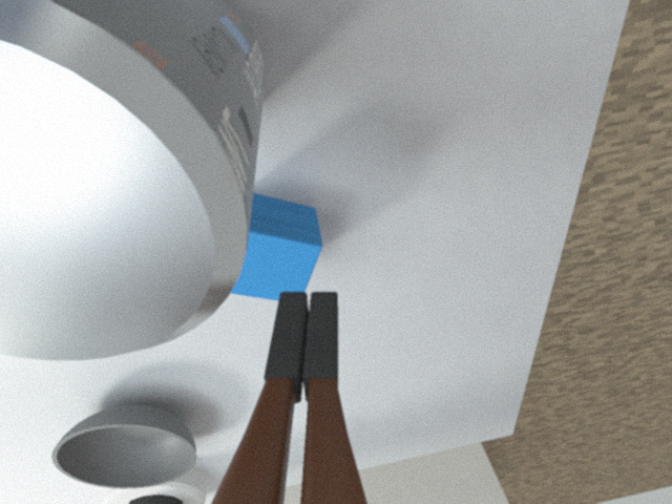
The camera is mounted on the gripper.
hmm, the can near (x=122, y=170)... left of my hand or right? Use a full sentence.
In the photo, the can near (x=122, y=170) is found to the left of the gripper.
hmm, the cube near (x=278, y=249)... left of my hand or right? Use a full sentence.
In the photo, the cube near (x=278, y=249) is found to the left of the gripper.
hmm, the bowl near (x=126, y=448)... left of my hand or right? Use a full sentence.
In the photo, the bowl near (x=126, y=448) is found to the left of the gripper.
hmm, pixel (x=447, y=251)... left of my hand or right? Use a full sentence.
In the photo, pixel (x=447, y=251) is found to the right of the gripper.
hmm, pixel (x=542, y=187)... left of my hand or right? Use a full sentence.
In the photo, pixel (x=542, y=187) is found to the right of the gripper.
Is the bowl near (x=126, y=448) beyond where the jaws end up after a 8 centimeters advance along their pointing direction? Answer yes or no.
no
